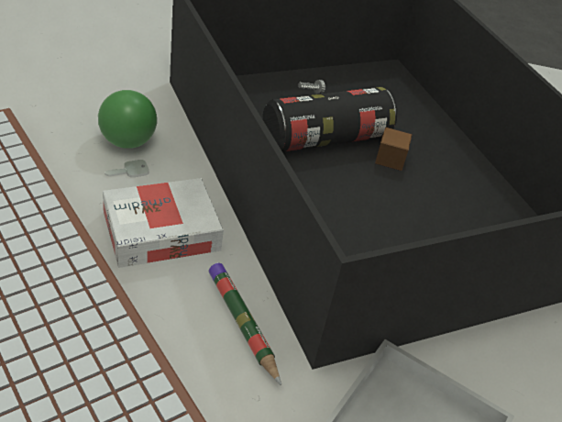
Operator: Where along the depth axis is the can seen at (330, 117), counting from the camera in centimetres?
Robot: 72.7 centimeters
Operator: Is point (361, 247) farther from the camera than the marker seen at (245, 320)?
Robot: Yes
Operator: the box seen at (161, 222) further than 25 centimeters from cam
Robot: Yes
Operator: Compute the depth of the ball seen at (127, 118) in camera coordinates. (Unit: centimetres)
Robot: 68.3 centimeters
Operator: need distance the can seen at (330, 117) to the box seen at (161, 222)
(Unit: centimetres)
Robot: 21.3 centimeters
